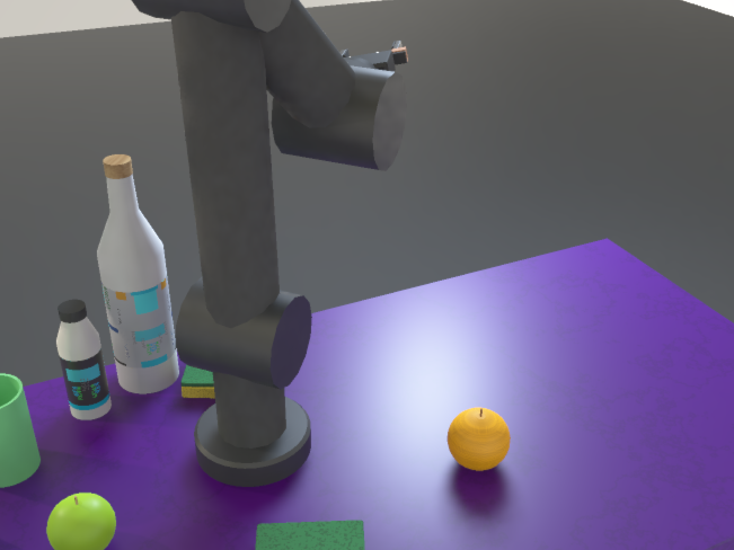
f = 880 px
1. From where this photo was taken, how far away is the bottle at x=135, y=289? Tell me briefly.
It's about 40.7 inches away.
2. Depth estimate for the spot at x=727, y=276, please. Tell me briefly.
Approximately 108.7 inches.
3. What's the range from the camera to the spot at x=151, y=9? Tell me briefly.
It's 29.1 inches away.
4. Find which of the spot at x=364, y=91 and the spot at x=107, y=352 lies farther from the camera. Tell me briefly.
The spot at x=107, y=352 is further.
5. What's the depth to the spot at x=244, y=52? Tell me briefly.
29.4 inches.
6. Need depth of the spot at x=86, y=327 from the camera. Tell me briefly.
About 40.1 inches from the camera.
